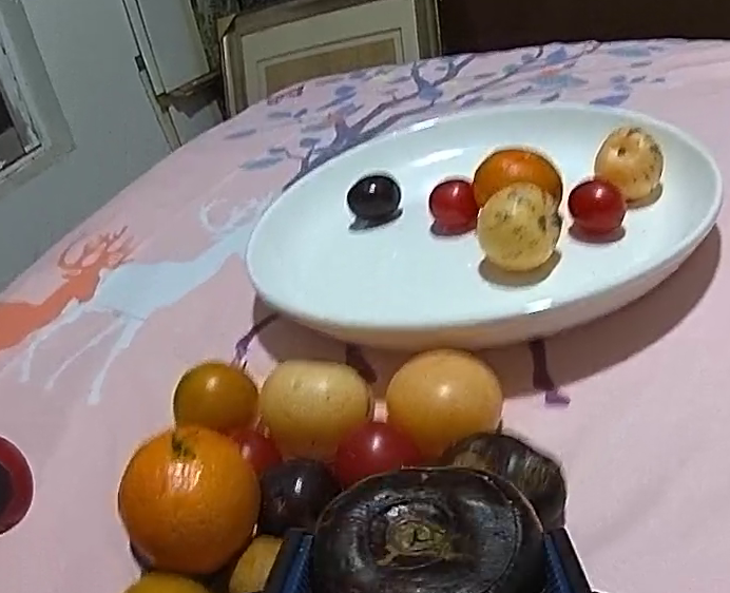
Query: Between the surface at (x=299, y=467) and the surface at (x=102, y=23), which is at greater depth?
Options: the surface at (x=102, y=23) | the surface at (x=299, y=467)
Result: the surface at (x=102, y=23)
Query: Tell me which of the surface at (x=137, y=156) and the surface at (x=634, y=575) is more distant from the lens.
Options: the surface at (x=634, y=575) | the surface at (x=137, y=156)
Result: the surface at (x=137, y=156)
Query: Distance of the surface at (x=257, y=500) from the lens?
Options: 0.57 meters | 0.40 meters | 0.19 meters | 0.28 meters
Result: 0.19 meters
